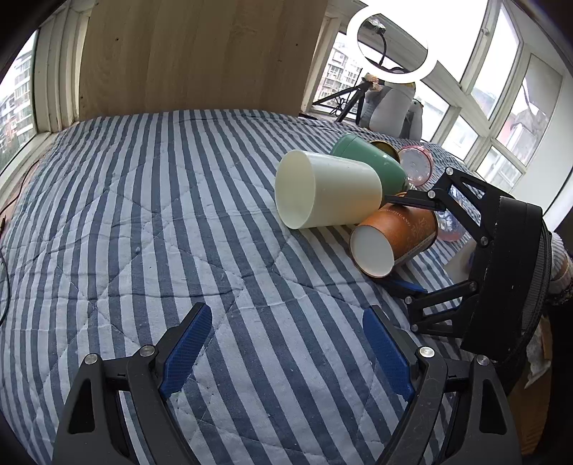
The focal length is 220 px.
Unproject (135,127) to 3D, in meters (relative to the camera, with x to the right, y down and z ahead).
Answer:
(-0.267, -0.206, 0.280)

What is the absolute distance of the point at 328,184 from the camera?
0.562ft

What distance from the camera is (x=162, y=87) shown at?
0.32 m

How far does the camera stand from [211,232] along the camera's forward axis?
18.5cm

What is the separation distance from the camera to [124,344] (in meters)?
0.10

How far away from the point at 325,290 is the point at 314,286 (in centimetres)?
1.0

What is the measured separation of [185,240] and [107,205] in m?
0.10

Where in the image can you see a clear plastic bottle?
(450,226)

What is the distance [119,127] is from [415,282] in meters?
0.51

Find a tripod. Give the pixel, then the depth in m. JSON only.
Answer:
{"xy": [361, 88], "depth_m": 0.511}

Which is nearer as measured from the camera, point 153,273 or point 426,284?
point 153,273

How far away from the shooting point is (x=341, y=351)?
0.14 meters

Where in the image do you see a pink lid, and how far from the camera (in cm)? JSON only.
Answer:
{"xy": [415, 164], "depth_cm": 36.5}

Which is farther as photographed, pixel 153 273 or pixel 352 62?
pixel 352 62

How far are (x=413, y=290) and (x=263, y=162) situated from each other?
24.4cm

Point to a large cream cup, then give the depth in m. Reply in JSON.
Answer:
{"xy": [325, 195], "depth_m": 0.172}

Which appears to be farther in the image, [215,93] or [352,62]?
[352,62]

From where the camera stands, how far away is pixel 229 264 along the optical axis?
17.0cm

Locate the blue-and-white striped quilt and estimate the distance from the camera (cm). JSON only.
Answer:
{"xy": [143, 214], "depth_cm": 17.6}

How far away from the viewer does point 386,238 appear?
0.560 ft

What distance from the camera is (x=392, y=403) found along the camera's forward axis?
122 millimetres

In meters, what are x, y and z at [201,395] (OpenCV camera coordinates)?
(-0.052, 0.091, 0.102)

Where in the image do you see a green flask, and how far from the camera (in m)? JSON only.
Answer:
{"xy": [372, 160], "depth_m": 0.254}
